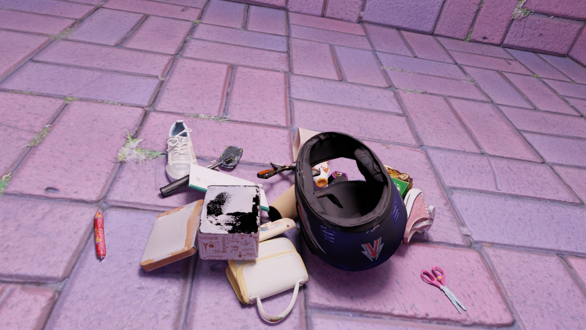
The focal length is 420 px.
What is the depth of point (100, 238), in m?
0.950
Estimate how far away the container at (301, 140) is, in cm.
135.2
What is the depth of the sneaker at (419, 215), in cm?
112.9
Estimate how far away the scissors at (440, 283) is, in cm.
100.3
